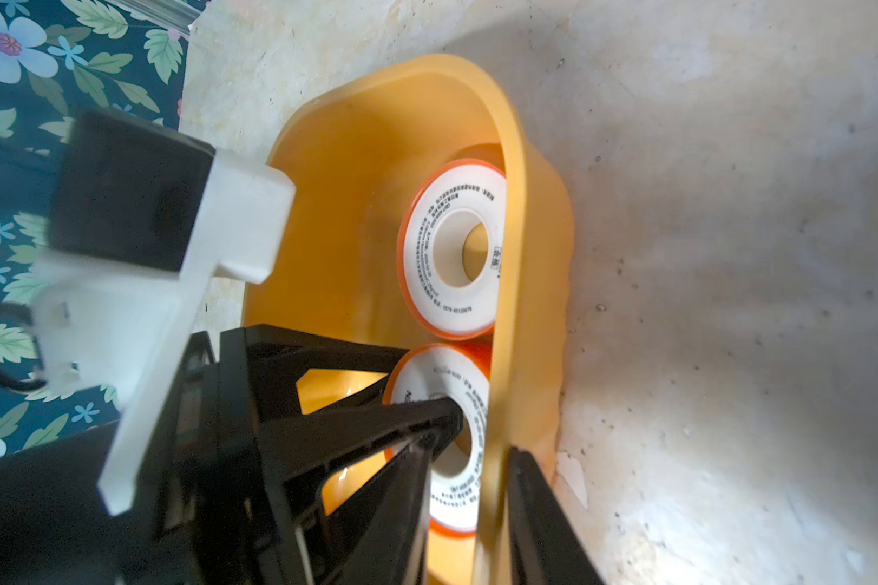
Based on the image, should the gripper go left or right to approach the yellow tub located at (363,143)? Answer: left
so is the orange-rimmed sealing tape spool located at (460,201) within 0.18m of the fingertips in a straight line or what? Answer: Yep.
